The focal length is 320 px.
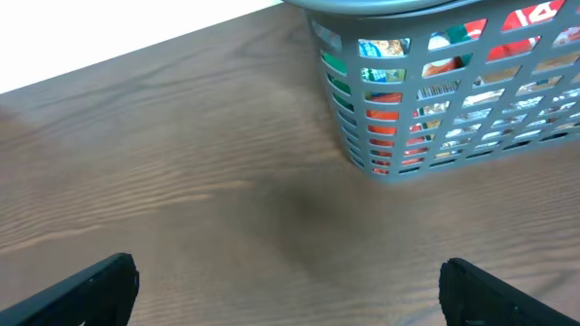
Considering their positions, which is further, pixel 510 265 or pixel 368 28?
pixel 510 265

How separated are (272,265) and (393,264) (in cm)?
13.0

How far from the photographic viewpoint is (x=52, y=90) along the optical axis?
0.594 m

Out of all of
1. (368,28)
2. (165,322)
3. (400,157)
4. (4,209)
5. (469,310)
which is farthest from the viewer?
(4,209)

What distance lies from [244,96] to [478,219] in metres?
0.348

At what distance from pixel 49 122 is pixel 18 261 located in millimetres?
250

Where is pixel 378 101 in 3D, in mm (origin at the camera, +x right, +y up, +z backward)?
(58, 41, -209)

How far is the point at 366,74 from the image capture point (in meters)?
0.189

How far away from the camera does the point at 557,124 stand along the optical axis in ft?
0.910

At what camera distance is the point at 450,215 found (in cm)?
34.1

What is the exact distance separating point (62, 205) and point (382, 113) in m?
0.469

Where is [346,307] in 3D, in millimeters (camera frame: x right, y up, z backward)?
(58, -146, -319)

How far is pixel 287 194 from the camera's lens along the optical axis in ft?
1.286

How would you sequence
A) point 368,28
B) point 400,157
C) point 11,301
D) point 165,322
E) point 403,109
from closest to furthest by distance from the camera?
point 368,28, point 403,109, point 400,157, point 165,322, point 11,301

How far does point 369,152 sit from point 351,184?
9.6 cm

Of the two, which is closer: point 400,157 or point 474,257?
point 400,157

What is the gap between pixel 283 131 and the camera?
437mm

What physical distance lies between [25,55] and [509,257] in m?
0.809

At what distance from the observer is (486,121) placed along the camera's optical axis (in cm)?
24.5

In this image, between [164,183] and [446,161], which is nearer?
[446,161]

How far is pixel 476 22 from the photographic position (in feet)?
0.514

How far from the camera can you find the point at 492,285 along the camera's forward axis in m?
0.072

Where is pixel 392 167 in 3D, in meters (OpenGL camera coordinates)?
(0.102, -0.005, -0.314)
